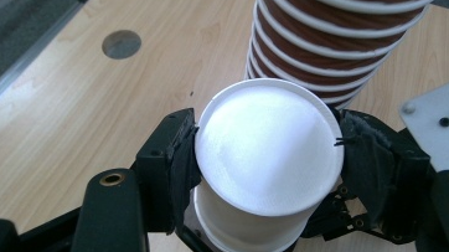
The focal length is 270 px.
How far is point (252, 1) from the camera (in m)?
0.393
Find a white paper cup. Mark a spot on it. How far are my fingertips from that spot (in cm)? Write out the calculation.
Where the fingertips would meet: at (265, 140), depth ≈ 11.2 cm
White paper cup: at (268, 155), depth ≈ 9.3 cm
Forward = object depth − fingertip depth = 9.3 − 11.2 = -1.9 cm
Right of the fingertips ≈ -0.1 cm
Down from the fingertips ≈ 0.4 cm
Straight-line distance = √(forward² + right² + down²) = √((-1.9)² + (-0.1)² + 0.4²) = 1.9 cm
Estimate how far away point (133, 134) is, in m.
0.292
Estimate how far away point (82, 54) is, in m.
0.337
